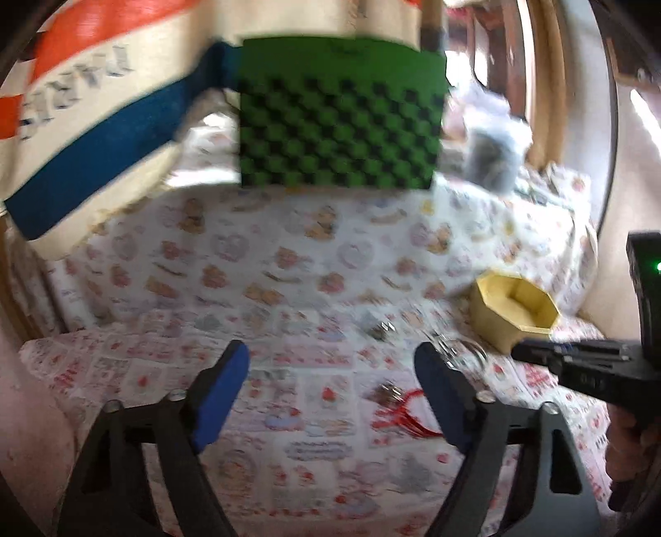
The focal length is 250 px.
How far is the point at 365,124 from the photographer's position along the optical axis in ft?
0.565

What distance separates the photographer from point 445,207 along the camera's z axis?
0.242 m

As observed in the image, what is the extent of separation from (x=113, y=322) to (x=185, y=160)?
24.2cm

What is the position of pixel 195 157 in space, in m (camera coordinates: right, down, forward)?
(-0.178, -0.158, 0.278)

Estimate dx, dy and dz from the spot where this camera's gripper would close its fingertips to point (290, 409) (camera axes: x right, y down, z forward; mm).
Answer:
(-29, 67, 43)

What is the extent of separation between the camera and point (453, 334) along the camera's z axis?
25.4 centimetres

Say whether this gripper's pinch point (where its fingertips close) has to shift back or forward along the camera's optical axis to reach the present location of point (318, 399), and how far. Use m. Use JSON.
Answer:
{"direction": "forward", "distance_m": 0.053}

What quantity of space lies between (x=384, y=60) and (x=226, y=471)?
320 mm

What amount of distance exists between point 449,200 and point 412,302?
13.0 cm

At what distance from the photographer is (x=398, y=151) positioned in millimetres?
187

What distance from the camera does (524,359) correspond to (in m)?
0.157

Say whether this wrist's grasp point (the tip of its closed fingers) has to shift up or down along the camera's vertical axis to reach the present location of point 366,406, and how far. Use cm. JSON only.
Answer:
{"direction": "down", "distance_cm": 6.9}

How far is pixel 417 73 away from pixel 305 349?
262mm

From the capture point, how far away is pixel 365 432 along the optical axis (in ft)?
0.529

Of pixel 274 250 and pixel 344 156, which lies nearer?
pixel 344 156

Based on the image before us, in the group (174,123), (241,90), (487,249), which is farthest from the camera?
(487,249)

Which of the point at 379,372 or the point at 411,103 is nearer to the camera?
the point at 411,103

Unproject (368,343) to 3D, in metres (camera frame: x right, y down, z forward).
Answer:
(0.039, 0.066, 0.242)

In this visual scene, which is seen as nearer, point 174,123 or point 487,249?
point 174,123

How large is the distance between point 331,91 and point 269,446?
0.860 feet

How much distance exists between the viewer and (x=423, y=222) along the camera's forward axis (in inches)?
9.81

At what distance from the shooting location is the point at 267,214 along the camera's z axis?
0.229m

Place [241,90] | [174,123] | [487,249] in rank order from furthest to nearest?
[487,249] → [174,123] → [241,90]

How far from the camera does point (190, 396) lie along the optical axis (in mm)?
69

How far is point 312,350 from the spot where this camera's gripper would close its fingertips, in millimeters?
105

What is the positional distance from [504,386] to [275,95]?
32.5 centimetres

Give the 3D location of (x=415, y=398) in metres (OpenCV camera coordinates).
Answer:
(0.073, 0.103, 0.188)
